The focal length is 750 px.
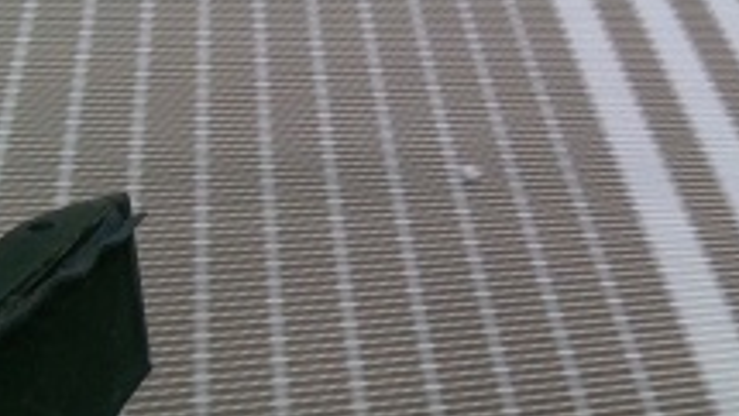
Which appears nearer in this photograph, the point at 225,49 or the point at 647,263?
the point at 647,263

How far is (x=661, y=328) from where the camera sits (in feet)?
0.46

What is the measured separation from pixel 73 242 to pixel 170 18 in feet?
0.36

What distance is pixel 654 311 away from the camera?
141mm

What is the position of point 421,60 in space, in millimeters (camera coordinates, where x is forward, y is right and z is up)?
(175, 12, 35)

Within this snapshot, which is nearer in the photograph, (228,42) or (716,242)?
(716,242)

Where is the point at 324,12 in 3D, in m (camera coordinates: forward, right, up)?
(0.182, -0.011, 0.048)

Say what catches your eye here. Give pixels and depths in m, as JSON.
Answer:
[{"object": "woven mat", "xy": [396, 111], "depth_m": 0.165}]

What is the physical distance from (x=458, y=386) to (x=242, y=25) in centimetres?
9.8

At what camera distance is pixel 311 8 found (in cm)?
18.2

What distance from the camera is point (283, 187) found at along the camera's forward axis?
0.497 feet

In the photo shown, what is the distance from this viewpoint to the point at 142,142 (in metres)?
0.15

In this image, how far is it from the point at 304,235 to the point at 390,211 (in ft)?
0.06

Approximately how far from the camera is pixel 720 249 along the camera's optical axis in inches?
5.92

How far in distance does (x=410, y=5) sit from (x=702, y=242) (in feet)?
0.30

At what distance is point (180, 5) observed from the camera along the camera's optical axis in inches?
7.04

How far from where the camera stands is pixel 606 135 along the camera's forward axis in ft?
0.54
